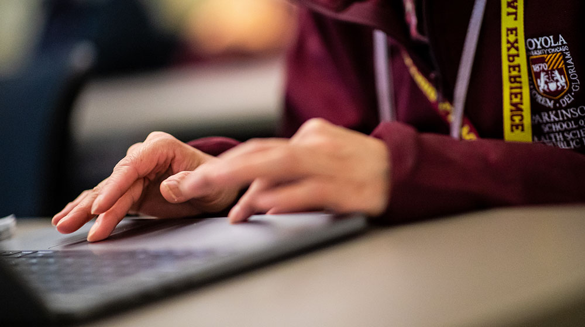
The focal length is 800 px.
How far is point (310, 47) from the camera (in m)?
0.940
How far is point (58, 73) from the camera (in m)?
1.028
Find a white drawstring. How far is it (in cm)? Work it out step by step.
Location: (384, 77)
Edges: (379, 30), (387, 121)
Size in the image = sqrt((387 - 379)**2 + (121 - 30)**2) = 91 px
True size ~ 9.8 cm
Distance = focal length * true size / size in the image = 800 * 9.8 / 91 = 86.2 cm
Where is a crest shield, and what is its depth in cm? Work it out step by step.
Location: (549, 75)
Edges: (543, 54), (557, 98)
Size in the image = sqrt((557 - 543)**2 + (98 - 54)**2) = 46 px
True size ~ 3.7 cm
Distance = focal length * true size / size in the image = 800 * 3.7 / 46 = 64.3 cm
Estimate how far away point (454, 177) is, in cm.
55.7
